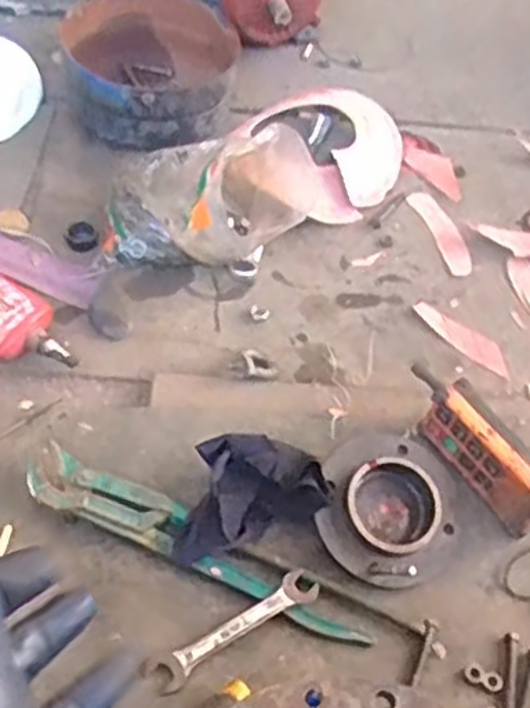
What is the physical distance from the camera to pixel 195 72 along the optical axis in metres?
1.339

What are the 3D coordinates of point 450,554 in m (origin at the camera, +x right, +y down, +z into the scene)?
(0.183, 0.198, 0.853)

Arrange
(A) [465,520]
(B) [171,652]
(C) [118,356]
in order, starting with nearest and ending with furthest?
(B) [171,652], (A) [465,520], (C) [118,356]

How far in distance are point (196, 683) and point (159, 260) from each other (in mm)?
530

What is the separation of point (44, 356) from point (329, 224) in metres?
0.416

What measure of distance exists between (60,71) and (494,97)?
0.678 meters

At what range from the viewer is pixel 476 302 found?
3.572 ft

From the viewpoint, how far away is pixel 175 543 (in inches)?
32.60

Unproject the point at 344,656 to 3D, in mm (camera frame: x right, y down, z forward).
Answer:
(73, 277, 782)

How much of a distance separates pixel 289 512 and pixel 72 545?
216 millimetres

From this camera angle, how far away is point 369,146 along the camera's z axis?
3.993 ft

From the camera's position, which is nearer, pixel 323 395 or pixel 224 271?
pixel 323 395

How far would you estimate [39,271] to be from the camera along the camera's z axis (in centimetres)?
107.4

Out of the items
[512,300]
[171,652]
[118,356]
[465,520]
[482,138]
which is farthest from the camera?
[482,138]

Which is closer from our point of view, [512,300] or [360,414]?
[360,414]

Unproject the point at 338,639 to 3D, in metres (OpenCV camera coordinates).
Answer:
(0.068, 0.264, 0.789)

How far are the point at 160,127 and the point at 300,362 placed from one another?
0.395 metres

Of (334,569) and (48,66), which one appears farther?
(48,66)

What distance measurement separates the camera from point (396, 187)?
3.967 ft

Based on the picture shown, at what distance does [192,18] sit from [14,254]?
0.465 meters

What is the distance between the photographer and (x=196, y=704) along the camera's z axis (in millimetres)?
739

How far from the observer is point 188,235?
1.033 meters

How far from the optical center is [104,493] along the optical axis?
846 millimetres
